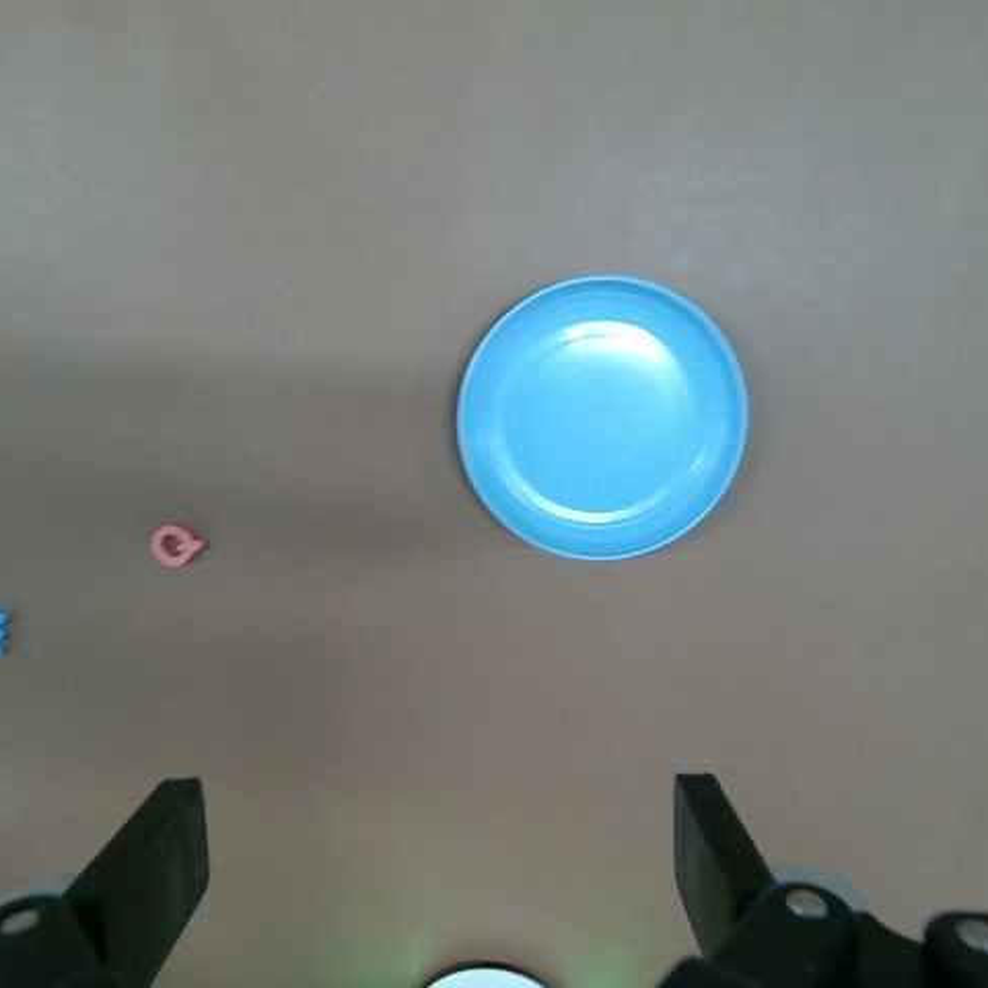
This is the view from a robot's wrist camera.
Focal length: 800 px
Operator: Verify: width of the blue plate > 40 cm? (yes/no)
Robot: No
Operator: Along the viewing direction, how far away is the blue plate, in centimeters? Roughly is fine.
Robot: About 56 cm
